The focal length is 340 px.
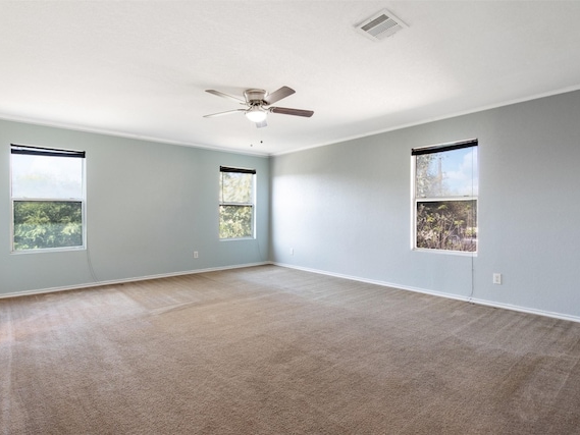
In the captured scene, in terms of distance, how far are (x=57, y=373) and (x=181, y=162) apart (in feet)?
14.1

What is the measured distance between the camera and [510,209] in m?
4.13

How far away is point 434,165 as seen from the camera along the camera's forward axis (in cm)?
489

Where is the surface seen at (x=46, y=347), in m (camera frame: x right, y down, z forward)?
(-2.13, 1.14, 2.89)

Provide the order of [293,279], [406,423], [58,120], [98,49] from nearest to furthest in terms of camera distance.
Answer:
1. [406,423]
2. [98,49]
3. [58,120]
4. [293,279]

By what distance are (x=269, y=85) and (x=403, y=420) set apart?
303cm

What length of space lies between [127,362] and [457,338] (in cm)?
291

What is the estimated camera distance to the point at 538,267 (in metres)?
3.92

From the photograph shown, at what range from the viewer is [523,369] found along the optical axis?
2.63 metres

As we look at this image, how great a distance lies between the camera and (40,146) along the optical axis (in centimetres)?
473

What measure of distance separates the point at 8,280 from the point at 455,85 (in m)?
6.07

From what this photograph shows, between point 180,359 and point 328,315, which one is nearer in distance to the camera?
point 180,359

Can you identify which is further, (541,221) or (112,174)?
(112,174)

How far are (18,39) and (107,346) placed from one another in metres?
2.57

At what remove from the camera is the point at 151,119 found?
15.3 feet

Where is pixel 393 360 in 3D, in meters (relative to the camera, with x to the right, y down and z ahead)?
(0.84, 1.15, 2.76)

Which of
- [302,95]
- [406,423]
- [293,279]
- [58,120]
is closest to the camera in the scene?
[406,423]

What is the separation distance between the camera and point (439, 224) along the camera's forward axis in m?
4.85

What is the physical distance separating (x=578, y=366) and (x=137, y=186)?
231 inches

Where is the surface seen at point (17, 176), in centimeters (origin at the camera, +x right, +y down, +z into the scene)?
(-380, -57, 461)

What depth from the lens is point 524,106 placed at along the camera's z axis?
4021mm

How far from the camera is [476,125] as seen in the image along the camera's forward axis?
4.40 metres
